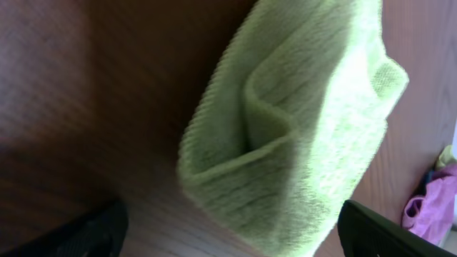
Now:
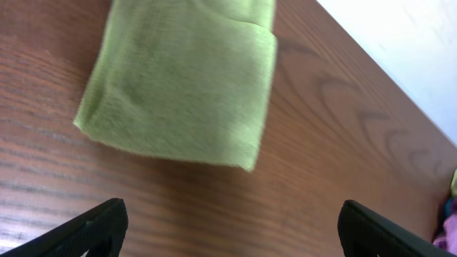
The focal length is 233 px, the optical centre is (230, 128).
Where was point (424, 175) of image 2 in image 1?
[436, 128]
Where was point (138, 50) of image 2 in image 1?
out of view
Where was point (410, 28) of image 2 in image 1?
out of view
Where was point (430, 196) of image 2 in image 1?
[427, 154]
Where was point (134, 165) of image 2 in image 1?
out of view
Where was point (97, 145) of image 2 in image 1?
out of view
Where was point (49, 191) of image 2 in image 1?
out of view
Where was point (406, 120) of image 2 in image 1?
out of view
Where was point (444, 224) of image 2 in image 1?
[425, 187]
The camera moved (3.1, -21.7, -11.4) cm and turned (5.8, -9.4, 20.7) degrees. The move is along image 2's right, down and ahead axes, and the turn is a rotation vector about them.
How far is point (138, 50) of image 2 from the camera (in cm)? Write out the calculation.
Match in image 1: out of view, so can't triangulate
Estimated depth ≈ 18.7 cm
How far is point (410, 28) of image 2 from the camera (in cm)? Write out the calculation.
Match in image 1: out of view, so can't triangulate
Estimated depth ≈ 33.4 cm
